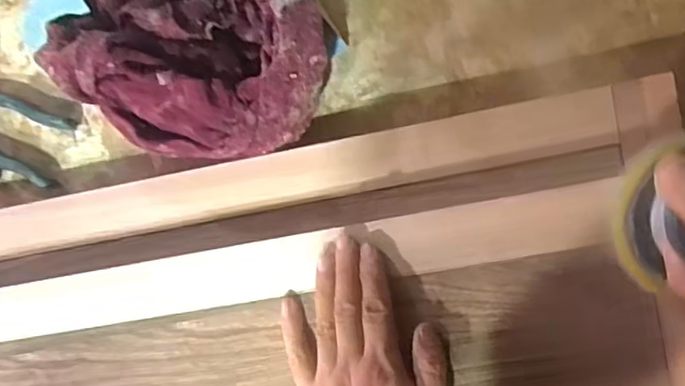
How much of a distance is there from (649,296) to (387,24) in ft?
1.02

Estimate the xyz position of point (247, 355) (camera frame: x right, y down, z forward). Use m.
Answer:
(-0.071, 0.128, 0.464)

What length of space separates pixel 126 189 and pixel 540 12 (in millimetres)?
383

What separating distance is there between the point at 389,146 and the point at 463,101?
0.248 ft

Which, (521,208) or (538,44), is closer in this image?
(521,208)

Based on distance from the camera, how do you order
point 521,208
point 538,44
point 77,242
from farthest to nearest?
point 77,242, point 538,44, point 521,208

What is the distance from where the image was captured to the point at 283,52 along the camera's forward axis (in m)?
0.47

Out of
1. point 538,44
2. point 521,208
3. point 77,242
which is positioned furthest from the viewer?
point 77,242

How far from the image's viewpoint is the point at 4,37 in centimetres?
64.8

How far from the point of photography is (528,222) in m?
0.41

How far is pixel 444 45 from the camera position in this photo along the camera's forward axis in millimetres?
498

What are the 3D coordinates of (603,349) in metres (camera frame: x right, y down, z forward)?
(0.186, 0.110, 0.375)

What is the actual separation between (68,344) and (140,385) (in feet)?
0.26

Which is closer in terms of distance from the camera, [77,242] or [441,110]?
[441,110]

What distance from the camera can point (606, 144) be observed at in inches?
16.37

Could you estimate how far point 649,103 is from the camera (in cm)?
40.6

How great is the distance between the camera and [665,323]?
36.1 cm

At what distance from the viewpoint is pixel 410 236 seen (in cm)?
43.2

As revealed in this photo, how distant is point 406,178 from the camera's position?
18.47 inches

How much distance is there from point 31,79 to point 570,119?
50.6 cm

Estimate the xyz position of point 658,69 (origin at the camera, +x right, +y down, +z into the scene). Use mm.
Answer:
(251, -100, 432)

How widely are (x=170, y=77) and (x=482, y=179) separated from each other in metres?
0.25
